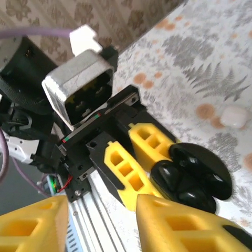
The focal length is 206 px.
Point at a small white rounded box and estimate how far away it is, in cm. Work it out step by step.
Location: (235, 116)
Endpoints: (231, 127), (238, 106)
Size in pixels = √((238 − 231)² + (127 − 106)²) = 22 px
Real size ≈ 4.6 cm
Distance = focal length × real size / size in pixels = 206 × 4.6 / 22 = 43.1 cm
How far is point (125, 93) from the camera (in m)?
0.199
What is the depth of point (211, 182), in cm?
12.8
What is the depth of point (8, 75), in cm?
19.0
